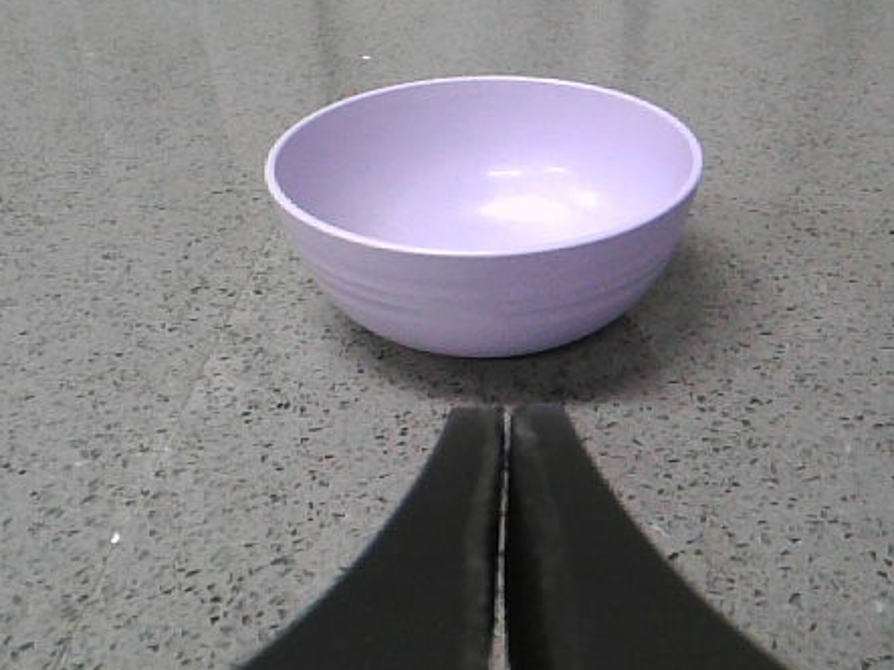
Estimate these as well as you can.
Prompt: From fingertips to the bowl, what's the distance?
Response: Estimated at 247 millimetres.

